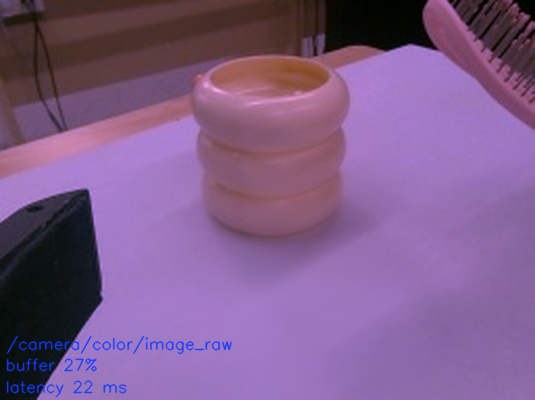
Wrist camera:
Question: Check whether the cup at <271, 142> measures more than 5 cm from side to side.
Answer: yes

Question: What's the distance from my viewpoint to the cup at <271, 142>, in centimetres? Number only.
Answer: 26.6

